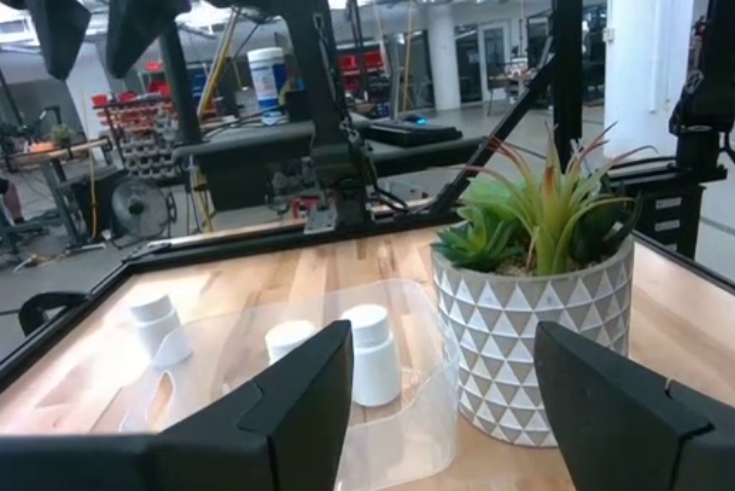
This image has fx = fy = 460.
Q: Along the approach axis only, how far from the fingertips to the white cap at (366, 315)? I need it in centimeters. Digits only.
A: 22.5
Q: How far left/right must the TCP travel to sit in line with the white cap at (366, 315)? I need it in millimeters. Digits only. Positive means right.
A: -40
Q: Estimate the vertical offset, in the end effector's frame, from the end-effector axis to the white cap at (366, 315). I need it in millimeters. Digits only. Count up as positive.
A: -107
